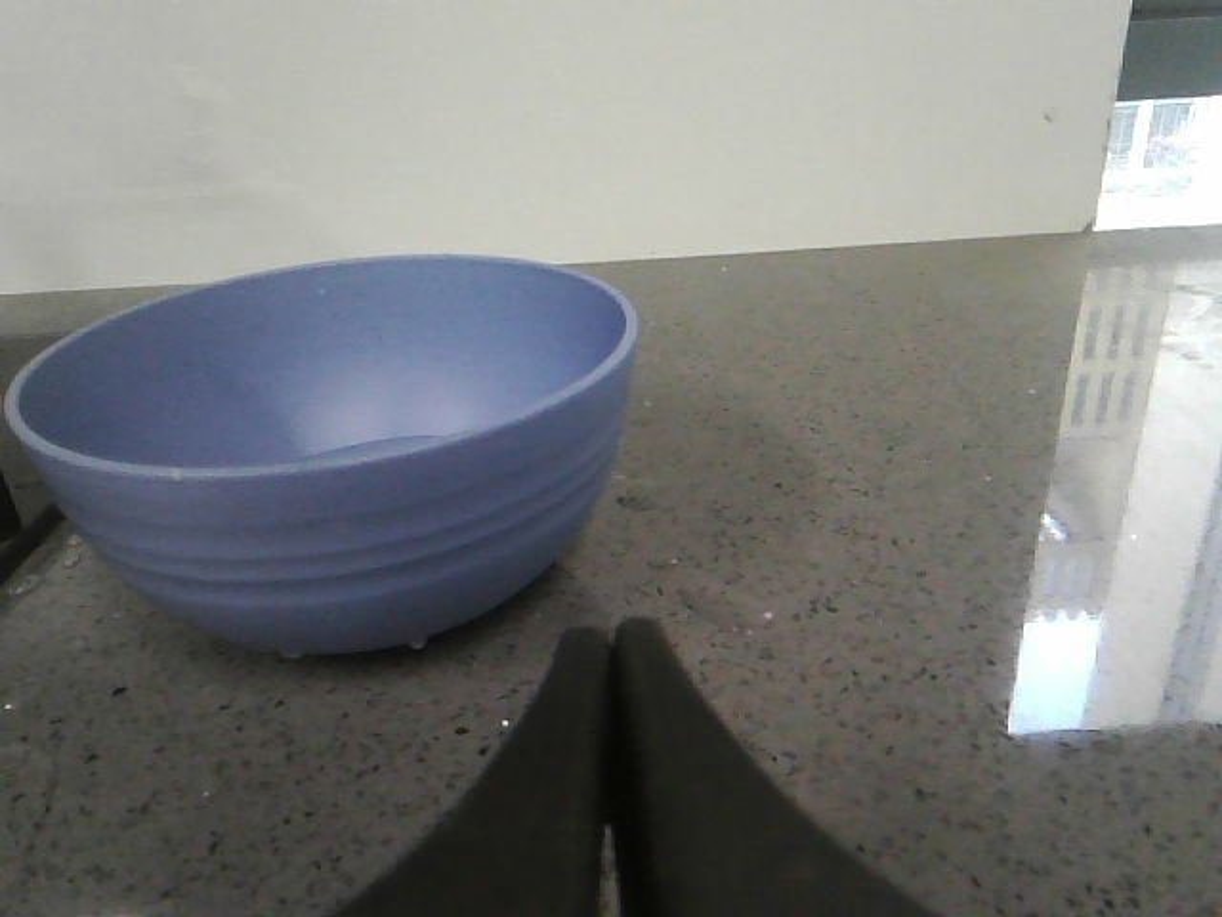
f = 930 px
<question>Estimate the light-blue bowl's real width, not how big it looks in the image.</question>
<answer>I'd put it at 12.0 cm.</answer>
